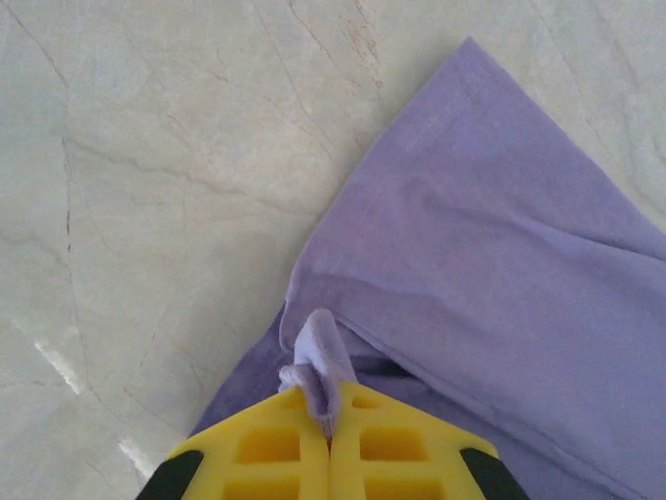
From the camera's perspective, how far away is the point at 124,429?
0.180 m

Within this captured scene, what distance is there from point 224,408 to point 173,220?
0.291 feet

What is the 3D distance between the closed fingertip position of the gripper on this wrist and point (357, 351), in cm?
10.4

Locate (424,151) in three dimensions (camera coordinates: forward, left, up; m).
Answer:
(0.208, -0.049, 0.051)

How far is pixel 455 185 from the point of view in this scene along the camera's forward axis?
211mm

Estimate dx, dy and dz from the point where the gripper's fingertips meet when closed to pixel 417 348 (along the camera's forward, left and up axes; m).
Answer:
(0.109, -0.044, -0.013)

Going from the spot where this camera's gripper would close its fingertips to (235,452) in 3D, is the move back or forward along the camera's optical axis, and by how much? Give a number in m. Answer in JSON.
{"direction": "back", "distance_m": 0.028}

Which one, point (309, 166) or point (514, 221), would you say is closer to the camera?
point (309, 166)

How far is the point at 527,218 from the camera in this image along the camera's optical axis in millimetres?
219

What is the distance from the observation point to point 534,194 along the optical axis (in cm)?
22.0

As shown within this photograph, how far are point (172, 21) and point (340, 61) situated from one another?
8.0 centimetres

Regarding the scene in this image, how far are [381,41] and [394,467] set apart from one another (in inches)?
7.88

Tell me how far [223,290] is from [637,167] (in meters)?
0.241

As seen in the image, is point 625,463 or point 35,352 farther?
point 625,463

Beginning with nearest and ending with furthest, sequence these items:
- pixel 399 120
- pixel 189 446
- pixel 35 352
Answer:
1. pixel 189 446
2. pixel 35 352
3. pixel 399 120

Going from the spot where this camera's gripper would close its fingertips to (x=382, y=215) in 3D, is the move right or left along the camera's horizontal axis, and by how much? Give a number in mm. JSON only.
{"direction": "right", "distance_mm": 26}

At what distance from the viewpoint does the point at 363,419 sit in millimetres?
73

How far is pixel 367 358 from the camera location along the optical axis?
198 mm

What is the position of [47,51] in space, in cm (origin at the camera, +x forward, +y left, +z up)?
(17.5, 12.1, 8.6)

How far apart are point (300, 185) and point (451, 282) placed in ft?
0.297

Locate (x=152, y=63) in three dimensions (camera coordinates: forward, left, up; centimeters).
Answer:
(18.3, 7.9, 8.5)

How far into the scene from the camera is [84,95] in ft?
0.583

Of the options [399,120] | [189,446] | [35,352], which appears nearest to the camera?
[189,446]

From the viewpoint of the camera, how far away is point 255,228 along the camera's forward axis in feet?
0.629

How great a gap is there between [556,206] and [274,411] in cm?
20.7

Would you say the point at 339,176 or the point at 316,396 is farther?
the point at 339,176

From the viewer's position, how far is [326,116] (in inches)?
7.82
